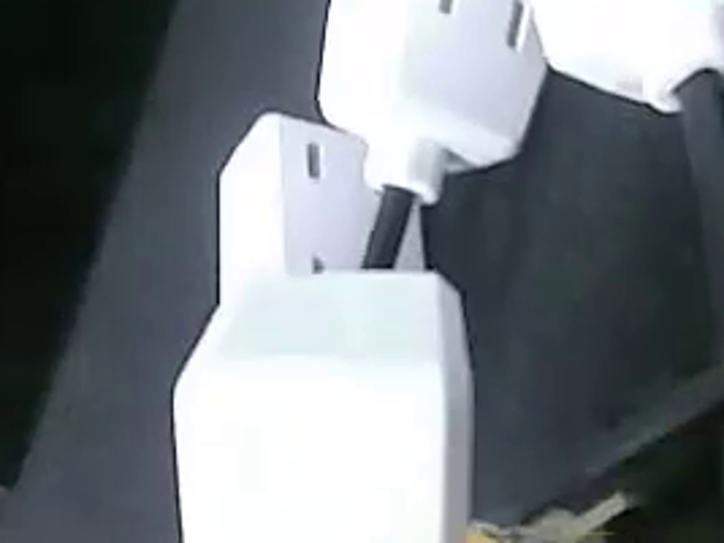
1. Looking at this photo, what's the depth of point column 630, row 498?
Its depth is about 6.6 inches.
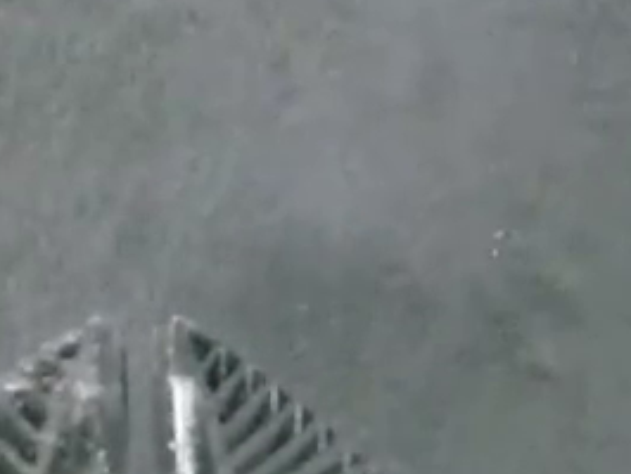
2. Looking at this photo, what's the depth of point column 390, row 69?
Its depth is about 7.0 inches.
